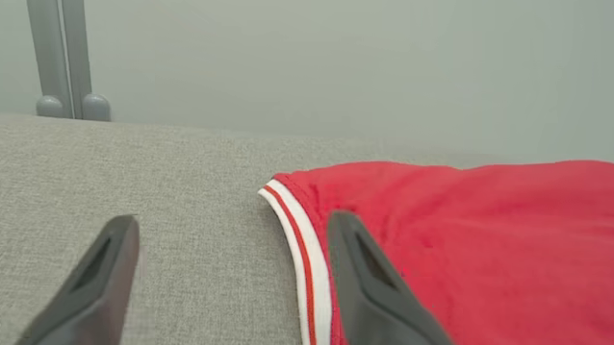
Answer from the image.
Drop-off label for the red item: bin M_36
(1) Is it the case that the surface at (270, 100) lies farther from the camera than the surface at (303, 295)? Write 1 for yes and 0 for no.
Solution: 1
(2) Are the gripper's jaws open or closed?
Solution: The gripper is open, with a wide gap between its jaws.
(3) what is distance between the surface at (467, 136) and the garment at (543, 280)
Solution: Going straight from the surface at (467, 136) to the garment at (543, 280) covers 59.7 centimetres.
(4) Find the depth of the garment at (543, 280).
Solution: Along the camera's viewing axis, the garment at (543, 280) is 21.5 centimetres out.
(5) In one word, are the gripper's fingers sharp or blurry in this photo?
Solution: Blurry
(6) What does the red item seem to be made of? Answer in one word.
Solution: Fabric
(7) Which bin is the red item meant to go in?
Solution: Bin M_36
